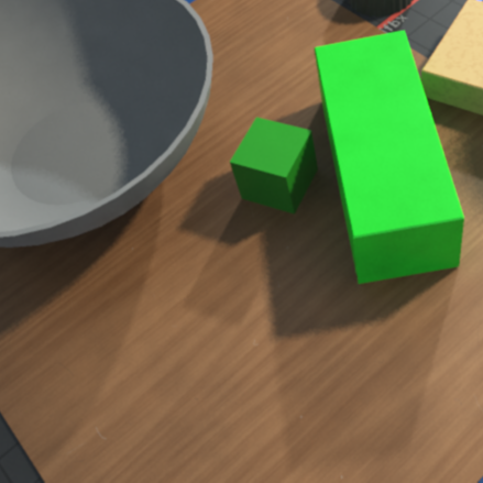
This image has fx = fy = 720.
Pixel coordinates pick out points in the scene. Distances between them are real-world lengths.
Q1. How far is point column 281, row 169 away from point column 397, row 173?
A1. Approx. 61 mm

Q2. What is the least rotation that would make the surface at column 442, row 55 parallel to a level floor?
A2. Approx. 0°

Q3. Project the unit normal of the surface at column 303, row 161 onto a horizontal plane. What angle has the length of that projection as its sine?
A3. Approx. 90°

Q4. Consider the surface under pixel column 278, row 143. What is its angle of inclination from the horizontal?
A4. Approx. 0°

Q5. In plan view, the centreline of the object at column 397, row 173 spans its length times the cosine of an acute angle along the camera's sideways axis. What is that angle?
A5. Approx. 85°

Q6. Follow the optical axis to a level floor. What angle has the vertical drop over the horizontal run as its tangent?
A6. Approx. 55°

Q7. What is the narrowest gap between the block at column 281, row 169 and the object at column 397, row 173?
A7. Approx. 9 mm

